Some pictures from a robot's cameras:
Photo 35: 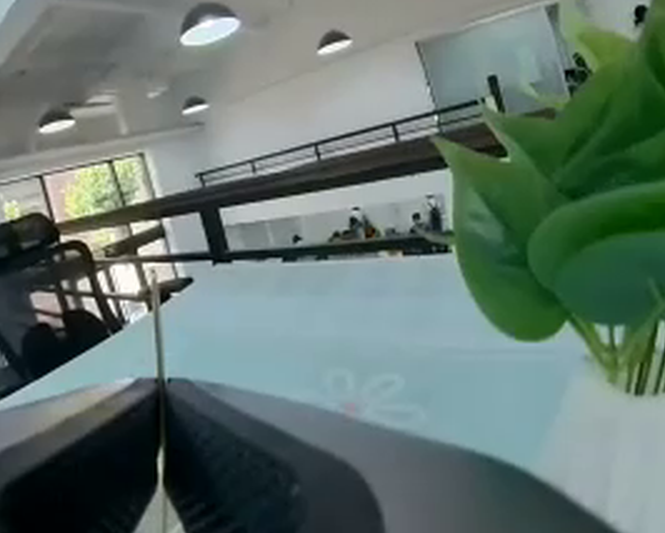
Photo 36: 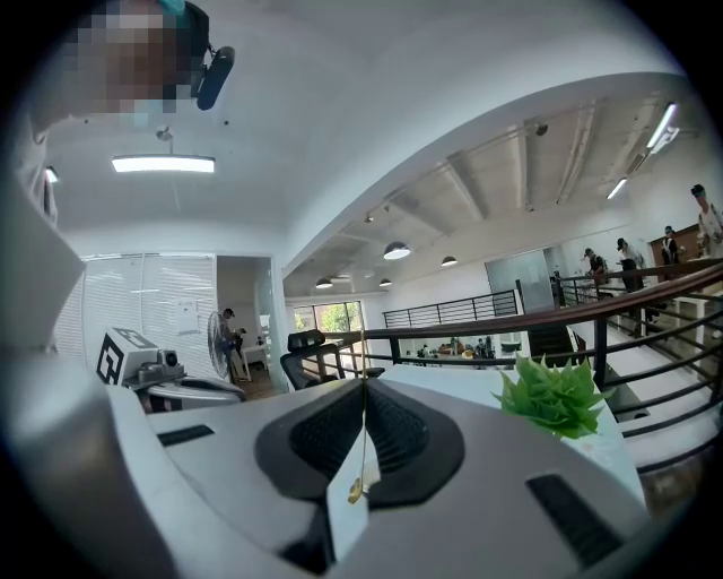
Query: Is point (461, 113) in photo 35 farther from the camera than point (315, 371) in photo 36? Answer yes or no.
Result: Yes.
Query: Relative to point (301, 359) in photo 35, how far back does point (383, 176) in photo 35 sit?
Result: 396 millimetres.
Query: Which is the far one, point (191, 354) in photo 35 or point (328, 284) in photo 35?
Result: Point (328, 284) in photo 35.
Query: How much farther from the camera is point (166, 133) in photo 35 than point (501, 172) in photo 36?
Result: 3322 millimetres.
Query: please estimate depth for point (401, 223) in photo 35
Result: 6590 millimetres.
